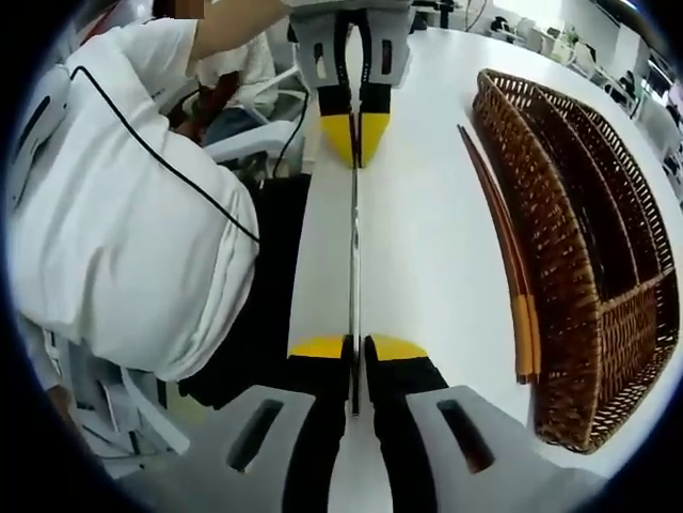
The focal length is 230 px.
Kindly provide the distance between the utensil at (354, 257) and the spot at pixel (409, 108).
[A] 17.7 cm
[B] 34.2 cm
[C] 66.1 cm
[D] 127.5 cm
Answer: A
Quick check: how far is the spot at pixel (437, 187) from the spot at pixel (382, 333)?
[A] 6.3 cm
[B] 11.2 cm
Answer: B
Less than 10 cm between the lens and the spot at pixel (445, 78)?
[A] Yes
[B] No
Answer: B
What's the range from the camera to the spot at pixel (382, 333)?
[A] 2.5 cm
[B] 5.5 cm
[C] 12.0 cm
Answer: C
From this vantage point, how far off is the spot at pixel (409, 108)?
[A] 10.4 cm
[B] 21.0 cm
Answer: B
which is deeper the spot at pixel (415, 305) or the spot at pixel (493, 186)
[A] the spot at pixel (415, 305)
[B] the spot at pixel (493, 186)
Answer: B
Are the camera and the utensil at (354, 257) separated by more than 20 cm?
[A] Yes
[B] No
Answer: B
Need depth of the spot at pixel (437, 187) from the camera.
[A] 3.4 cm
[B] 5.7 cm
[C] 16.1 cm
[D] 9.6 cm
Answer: C
